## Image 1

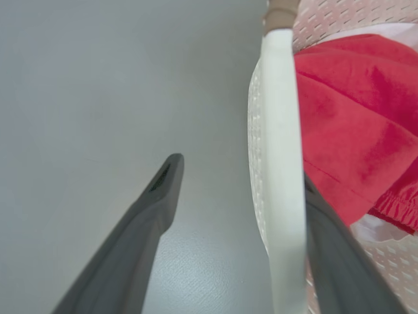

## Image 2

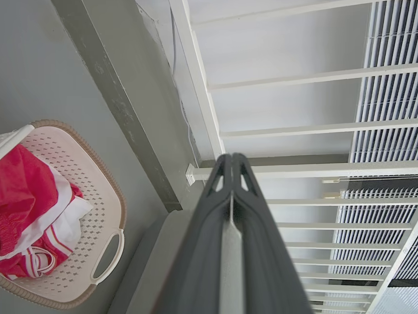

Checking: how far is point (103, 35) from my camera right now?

approximately 581 mm

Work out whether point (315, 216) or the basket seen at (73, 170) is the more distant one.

point (315, 216)

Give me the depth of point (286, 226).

approximately 1206 mm

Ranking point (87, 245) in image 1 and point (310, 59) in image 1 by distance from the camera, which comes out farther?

point (87, 245) in image 1

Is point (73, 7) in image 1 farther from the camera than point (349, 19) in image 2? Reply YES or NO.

NO

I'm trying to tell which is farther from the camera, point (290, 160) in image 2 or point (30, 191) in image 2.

point (290, 160) in image 2

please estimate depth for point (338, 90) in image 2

approximately 920 mm

